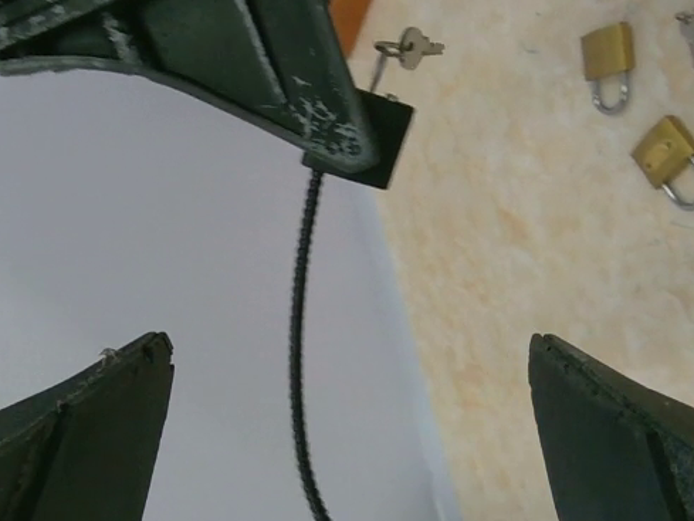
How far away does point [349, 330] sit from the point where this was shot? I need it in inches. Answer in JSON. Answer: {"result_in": 30.8}
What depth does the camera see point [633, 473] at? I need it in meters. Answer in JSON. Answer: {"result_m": 0.094}
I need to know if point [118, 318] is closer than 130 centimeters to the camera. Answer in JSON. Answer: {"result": true}
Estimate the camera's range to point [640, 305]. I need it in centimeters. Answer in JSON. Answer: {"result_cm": 43.5}
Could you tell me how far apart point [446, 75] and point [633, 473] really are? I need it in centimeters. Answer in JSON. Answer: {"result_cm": 55.9}
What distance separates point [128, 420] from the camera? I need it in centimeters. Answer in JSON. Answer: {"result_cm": 11.9}
